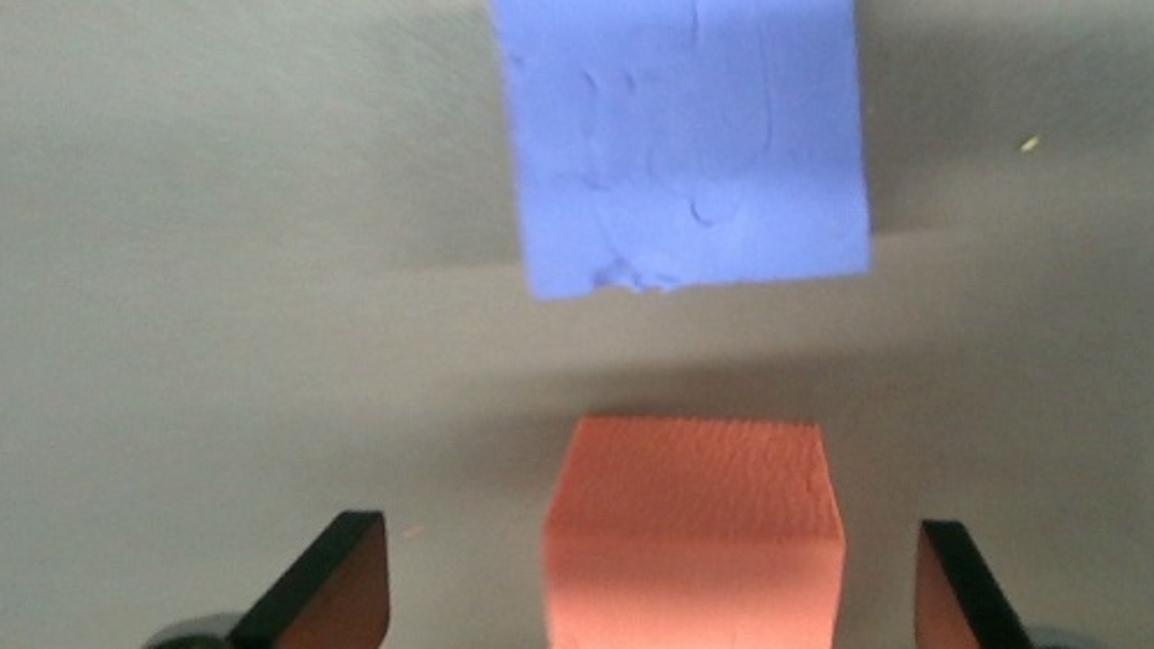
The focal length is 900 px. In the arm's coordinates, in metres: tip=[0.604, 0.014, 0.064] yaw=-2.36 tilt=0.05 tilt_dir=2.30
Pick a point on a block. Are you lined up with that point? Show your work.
Block: pixel (694, 545)
Where the gripper would land: (655, 550)
Error right in the image ≈ 0.008 m
Error up in the image ≈ 0.001 m
Image right, in the arm's axes = (cos(yaw), sin(yaw)) = (cos(-2.36), sin(-2.36)) = (-0.710, -0.704)
Image up, in the arm's axes = (-sin(yaw), cos(yaw)) = (0.704, -0.710)
Move = error right × image right + error up × image up = 0.008 × (-0.710, -0.704) + 0.001 × (0.704, -0.710) = (-0.005, -0.006) m
Target = tip + move = (0.604, 0.014) + (-0.005, -0.006) = (0.599, 0.008) m
Length of the move = √((-0.005)² + (-0.006)²) = 0.008 m
Lined up (within 0.02 m)? 0.008 < 0.02, so yes
